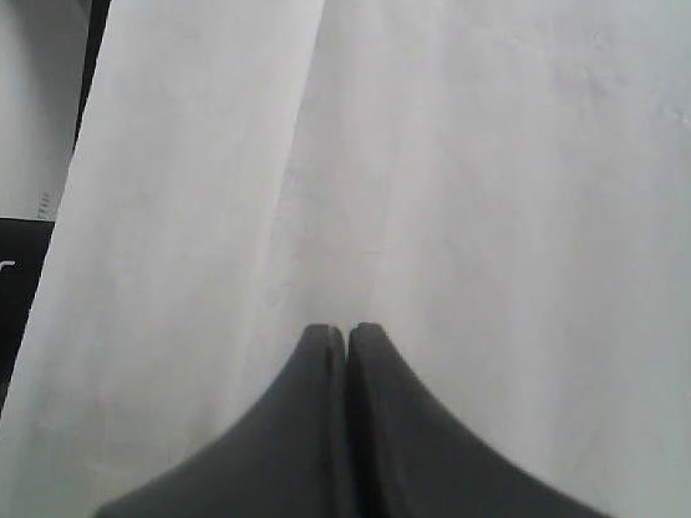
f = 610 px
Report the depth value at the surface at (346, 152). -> ~601 mm
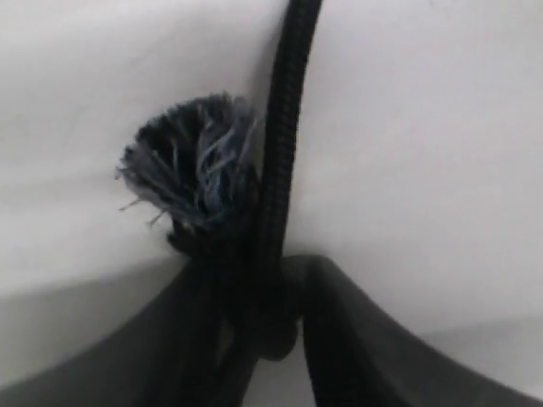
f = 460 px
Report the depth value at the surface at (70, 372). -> ~65 mm
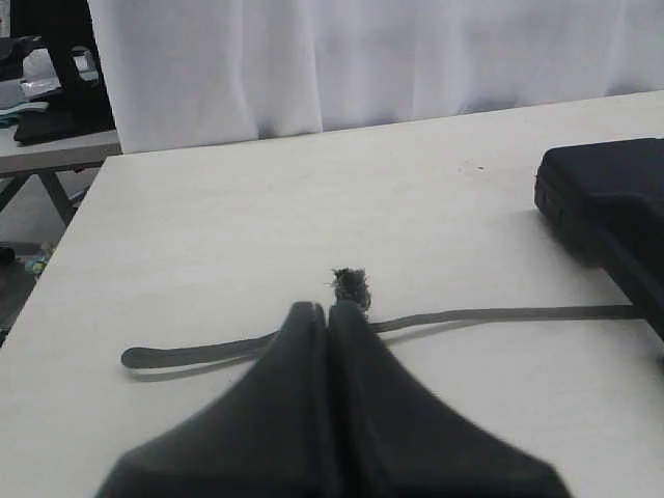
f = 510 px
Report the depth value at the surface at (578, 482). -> ~271 mm
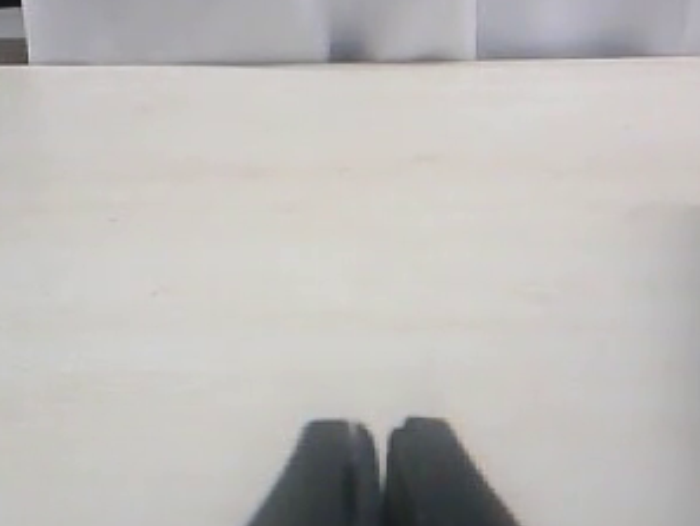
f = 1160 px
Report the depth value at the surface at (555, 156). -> ~582 mm
